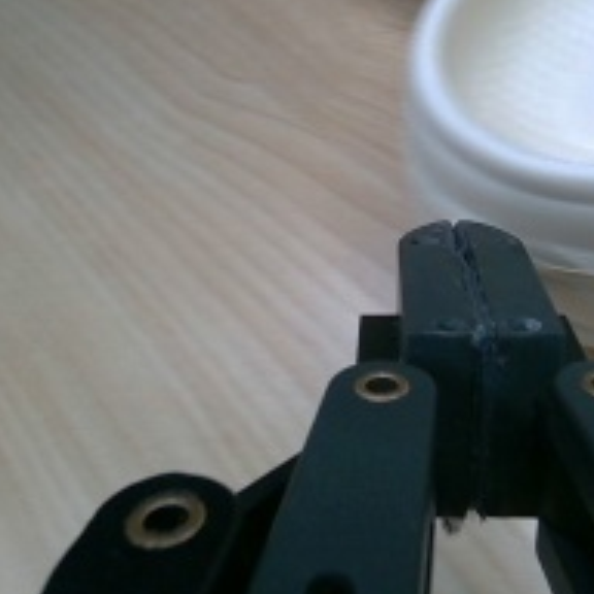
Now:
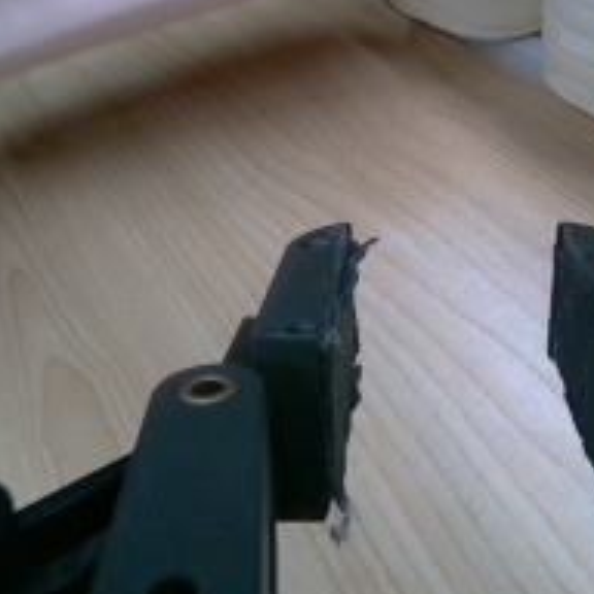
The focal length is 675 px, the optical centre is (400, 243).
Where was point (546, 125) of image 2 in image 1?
hidden
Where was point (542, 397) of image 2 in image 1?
hidden
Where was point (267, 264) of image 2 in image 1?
[199, 221]
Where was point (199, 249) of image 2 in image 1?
[106, 208]
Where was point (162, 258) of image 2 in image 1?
[57, 223]
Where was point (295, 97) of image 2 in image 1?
[216, 20]
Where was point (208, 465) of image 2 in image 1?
on the gripper
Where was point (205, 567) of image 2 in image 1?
on the gripper
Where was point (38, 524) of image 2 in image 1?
on the gripper
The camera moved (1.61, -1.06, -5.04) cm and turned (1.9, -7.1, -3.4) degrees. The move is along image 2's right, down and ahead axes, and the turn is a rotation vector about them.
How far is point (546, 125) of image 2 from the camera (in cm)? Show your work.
Same point in image 1: hidden, so can't triangulate
Depth ~ 25.9 cm
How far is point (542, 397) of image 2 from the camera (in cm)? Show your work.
Same point in image 1: hidden, so can't triangulate
Depth ~ 19.5 cm
